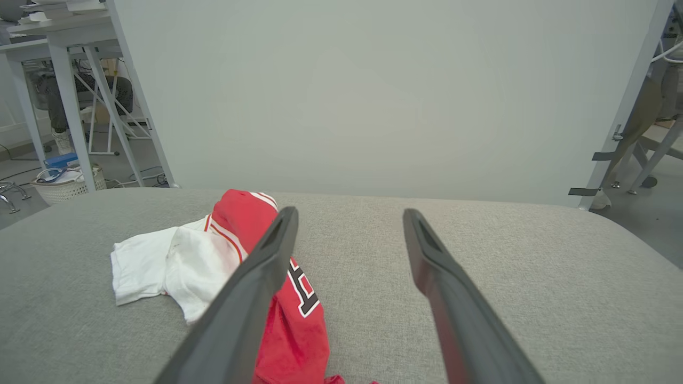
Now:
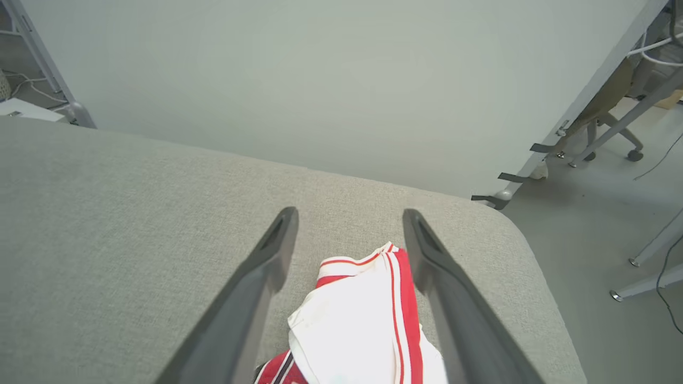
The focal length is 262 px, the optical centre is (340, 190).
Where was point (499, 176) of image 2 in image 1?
[570, 192]
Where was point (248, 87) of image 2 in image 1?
[323, 146]
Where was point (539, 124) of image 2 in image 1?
[592, 133]
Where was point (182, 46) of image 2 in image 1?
[271, 121]
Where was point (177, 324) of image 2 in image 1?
[334, 299]
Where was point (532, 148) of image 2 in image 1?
[594, 158]
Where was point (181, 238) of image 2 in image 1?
[313, 240]
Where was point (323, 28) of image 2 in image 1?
[386, 87]
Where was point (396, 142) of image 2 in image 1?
[459, 173]
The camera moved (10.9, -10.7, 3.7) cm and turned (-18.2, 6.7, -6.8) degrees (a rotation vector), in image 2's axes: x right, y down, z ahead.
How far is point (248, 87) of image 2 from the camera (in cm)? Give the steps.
In image 1: (323, 146)
Lens distortion: small
Corrected for the turn = (323, 146) rotated by (18.2, -6.7, 6.8) degrees = (299, 47)
Shift in x = 299 − 248 = 51 px
Pixels from centre = 299 − 340 = -41 px
Depth = (focal length × move right − pixels from centre × move ahead) ÷ shift = (262 × 10.9 − (-41) × 3.7) ÷ 51 = (2855.8 − (-151.7)) ÷ 51 = 3007.5 ÷ 51 = 59.0 cm
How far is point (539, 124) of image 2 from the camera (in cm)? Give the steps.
In image 1: (592, 133)
Lens distortion: too large to triangulate
Depth ≈ 53.7 cm
